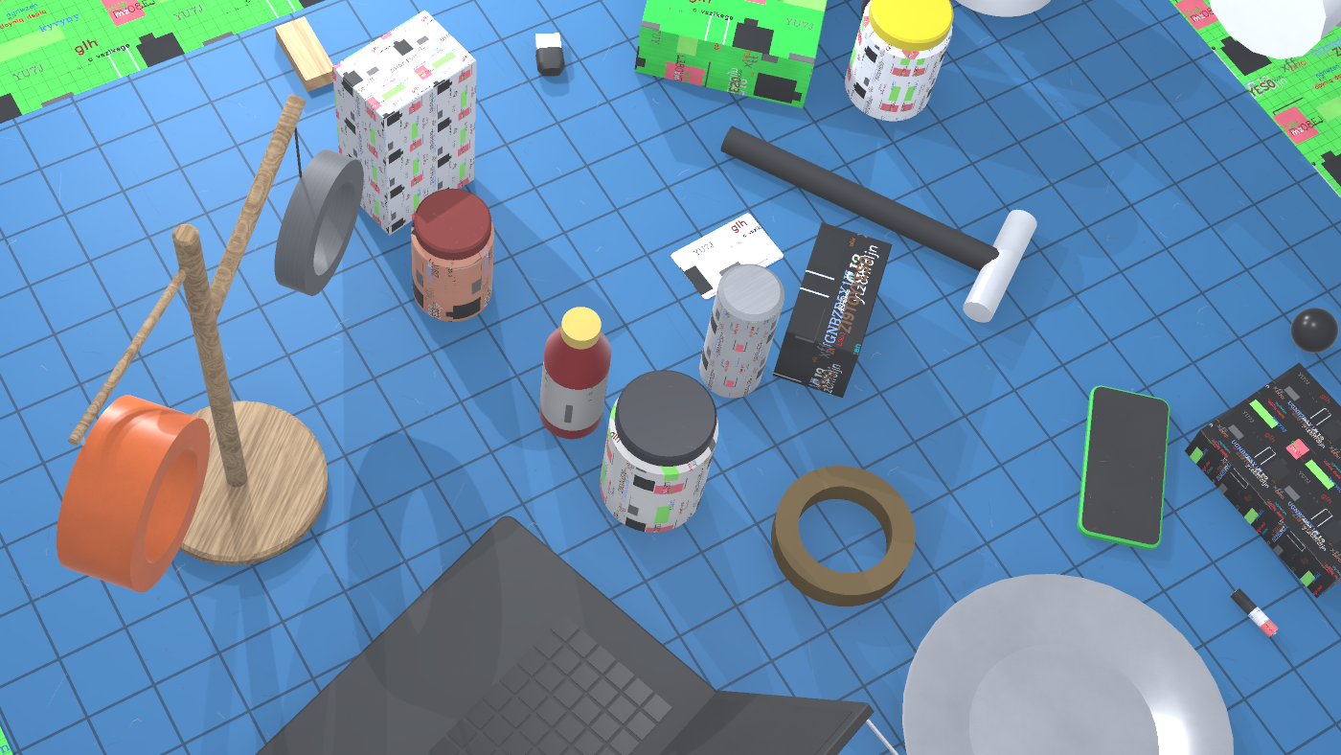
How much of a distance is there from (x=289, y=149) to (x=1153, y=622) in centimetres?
83.4

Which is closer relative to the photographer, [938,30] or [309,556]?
[309,556]

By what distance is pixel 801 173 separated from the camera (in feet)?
5.620

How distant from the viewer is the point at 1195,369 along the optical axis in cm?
168.3

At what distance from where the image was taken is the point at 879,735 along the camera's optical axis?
4.884ft

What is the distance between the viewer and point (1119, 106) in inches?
71.50

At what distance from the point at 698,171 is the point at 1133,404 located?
1.413 ft

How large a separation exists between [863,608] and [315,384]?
481 mm

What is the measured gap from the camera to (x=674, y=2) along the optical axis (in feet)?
5.700

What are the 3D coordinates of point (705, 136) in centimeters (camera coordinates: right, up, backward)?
(3.2, 21.8, -175.1)

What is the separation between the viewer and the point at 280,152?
134.2 cm

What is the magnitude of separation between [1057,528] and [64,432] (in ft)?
2.648

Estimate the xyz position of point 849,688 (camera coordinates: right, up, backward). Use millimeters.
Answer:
(139, -242, -1508)

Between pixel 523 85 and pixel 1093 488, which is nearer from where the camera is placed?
pixel 1093 488

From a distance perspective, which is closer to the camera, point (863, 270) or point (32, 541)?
point (32, 541)

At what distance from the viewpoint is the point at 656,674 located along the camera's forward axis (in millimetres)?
1485

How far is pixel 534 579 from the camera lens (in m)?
1.513
